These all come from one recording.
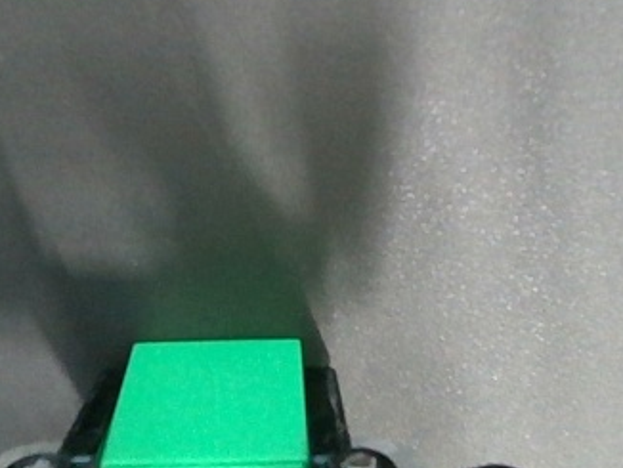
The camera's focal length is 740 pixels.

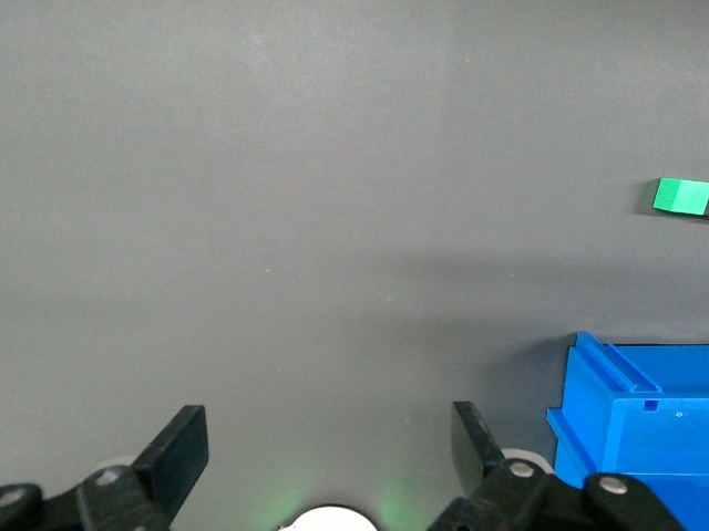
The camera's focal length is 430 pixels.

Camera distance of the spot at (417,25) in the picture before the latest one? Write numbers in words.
Thirteen centimetres.
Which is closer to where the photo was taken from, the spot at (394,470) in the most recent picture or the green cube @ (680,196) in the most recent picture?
The green cube @ (680,196) in the most recent picture.
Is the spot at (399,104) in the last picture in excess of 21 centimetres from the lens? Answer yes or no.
Yes.
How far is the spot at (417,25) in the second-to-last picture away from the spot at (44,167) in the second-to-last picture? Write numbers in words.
Seven centimetres.
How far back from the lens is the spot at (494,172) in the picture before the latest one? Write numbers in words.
Fourteen centimetres.
